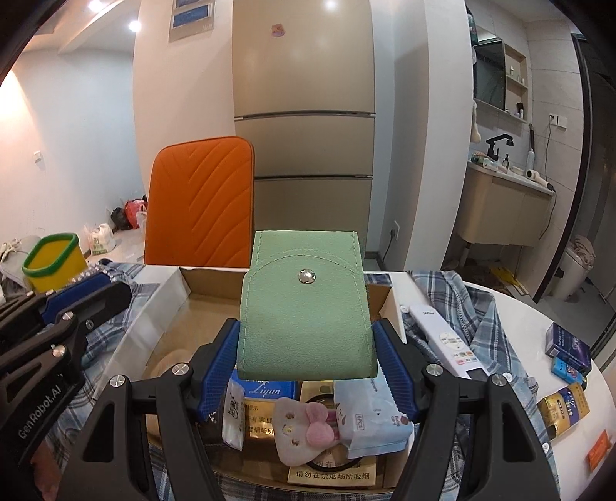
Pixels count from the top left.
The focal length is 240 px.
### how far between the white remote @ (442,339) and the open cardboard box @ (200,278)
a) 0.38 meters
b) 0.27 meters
b)

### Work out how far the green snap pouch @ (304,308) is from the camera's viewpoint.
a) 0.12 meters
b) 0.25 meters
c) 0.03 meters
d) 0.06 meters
a)

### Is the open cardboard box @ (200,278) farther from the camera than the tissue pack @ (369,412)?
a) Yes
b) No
a)

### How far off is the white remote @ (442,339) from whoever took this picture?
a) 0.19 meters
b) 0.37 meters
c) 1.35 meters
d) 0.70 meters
a)

